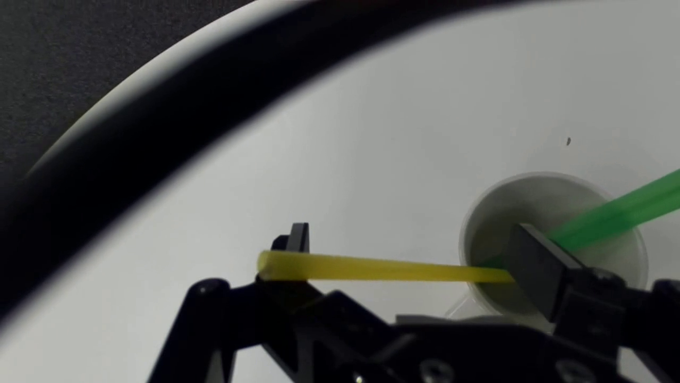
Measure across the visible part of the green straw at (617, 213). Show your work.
Actual size ≈ 1.7 cm
Edges: (612, 200), (626, 231)
Size in pixels = √((626 − 612)² + (231 − 200)²) = 34 px
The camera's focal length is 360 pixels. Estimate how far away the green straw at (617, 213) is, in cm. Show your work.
Depth = focal length × actual size / size in pixels = 360 × 1.7 / 34 = 18.0 cm
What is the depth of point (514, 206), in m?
0.228
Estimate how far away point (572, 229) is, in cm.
20.4
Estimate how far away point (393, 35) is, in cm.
37.8
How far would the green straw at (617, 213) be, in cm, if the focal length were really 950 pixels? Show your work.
Depth = focal length × actual size / size in pixels = 950 × 1.7 / 34 = 47.5 cm
